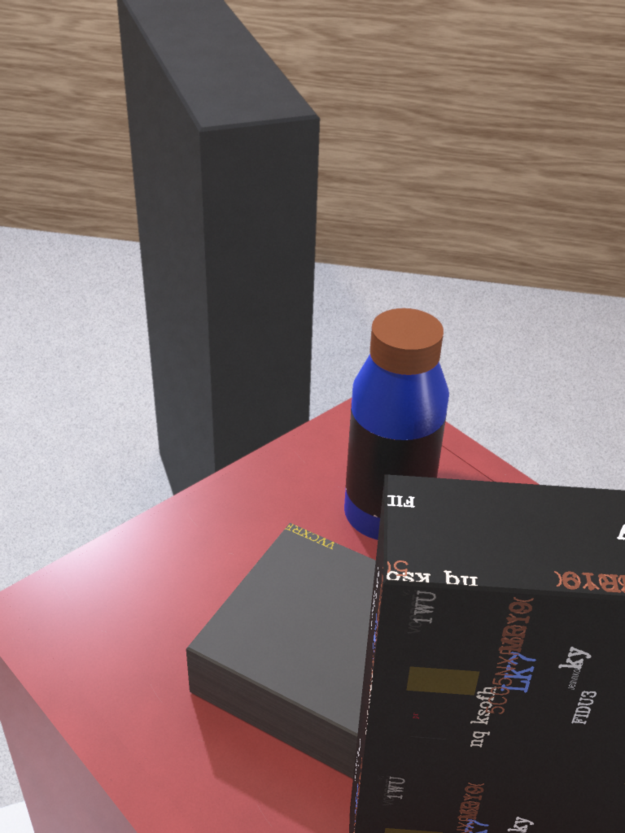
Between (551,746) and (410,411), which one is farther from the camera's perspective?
(410,411)

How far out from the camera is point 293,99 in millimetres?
1321

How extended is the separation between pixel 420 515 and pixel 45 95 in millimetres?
2833

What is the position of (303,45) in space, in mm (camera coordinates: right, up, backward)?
(-24, 965, -2594)

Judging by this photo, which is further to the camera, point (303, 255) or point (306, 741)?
point (303, 255)

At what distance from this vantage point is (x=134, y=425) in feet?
7.902

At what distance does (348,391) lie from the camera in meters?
2.531

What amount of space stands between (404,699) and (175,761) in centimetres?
15.4

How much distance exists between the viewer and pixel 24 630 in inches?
16.66

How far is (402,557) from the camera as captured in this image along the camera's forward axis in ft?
0.770

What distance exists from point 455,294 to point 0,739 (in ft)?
5.743

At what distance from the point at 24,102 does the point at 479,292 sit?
1.408 meters

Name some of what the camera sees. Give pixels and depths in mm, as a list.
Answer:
- bottle (395,412): 420 mm

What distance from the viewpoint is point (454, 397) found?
2526 mm

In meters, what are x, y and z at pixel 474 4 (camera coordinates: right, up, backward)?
(0.398, 1.015, -2.459)

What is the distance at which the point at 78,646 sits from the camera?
0.418m

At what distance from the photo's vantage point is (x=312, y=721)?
366mm
